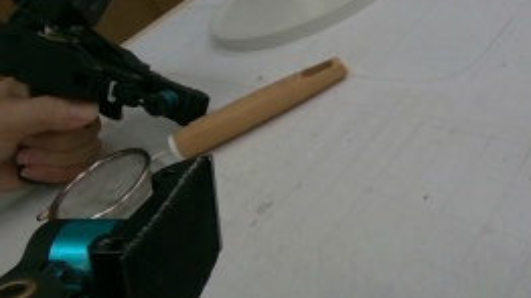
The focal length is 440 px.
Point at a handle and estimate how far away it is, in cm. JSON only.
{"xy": [256, 108], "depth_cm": 27.8}
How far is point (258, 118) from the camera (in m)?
0.280
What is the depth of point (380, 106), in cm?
25.3
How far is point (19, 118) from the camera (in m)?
0.274
